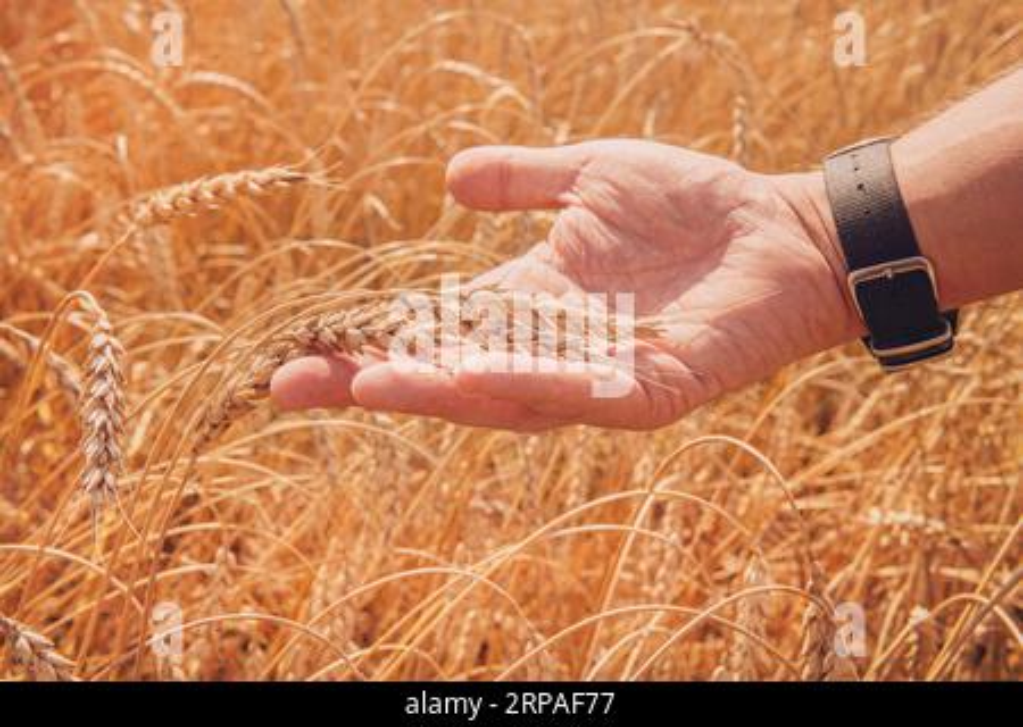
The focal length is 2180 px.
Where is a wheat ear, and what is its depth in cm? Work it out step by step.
Pixel: (103, 414)
Endpoints: (94, 514), (105, 314)
Span in pixels = sqrt((105 - 94)^2 + (514 - 314)^2) = 200 px
Actual span ≈ 7.0 cm
Depth = focal length * actual span / span in pixels = 2180 * 7.0 / 200 = 76.3 cm
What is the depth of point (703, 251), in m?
0.985
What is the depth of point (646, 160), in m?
0.988
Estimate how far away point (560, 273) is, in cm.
98.7
